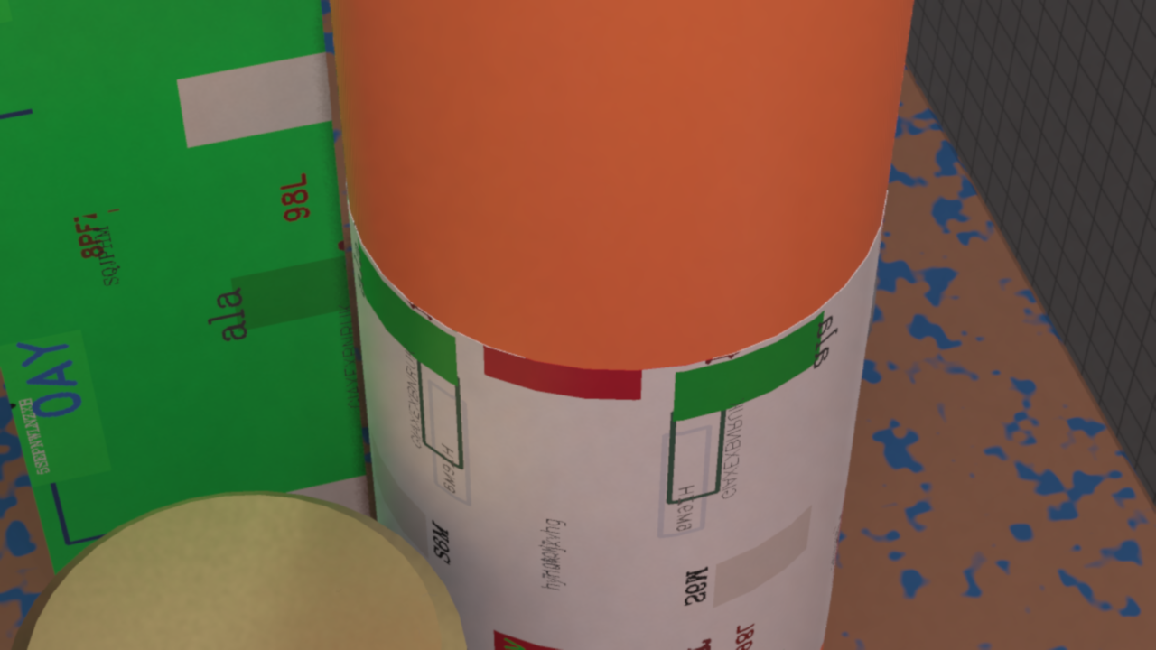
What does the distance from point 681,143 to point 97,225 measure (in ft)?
0.508

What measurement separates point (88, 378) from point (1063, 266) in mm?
812

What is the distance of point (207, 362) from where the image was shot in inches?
18.76

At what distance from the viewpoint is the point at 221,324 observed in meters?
0.470

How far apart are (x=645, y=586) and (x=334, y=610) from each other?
53 mm

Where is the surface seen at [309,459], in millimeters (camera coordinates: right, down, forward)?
(-57, 29, 507)

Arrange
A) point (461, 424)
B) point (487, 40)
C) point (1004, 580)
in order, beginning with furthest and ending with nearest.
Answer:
point (1004, 580) → point (461, 424) → point (487, 40)

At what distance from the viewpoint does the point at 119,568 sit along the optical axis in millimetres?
390

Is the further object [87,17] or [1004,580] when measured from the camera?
[1004,580]

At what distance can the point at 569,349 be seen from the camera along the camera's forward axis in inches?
14.07

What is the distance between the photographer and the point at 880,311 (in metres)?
0.580

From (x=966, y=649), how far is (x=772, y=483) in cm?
13.7

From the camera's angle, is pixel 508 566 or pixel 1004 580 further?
pixel 1004 580

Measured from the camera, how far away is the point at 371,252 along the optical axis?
374 mm

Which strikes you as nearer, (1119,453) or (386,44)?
(386,44)

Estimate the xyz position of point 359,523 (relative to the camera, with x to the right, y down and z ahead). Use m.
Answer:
(-0.036, 0.033, 0.397)

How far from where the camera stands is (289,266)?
0.464 meters

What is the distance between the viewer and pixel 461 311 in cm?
36.1

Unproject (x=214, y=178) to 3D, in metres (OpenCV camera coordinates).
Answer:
(-0.067, -0.027, 0.442)

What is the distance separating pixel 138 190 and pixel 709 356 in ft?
0.428

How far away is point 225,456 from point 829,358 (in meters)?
0.164

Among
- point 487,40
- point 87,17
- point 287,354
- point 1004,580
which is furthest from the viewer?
point 1004,580

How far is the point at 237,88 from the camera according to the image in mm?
428
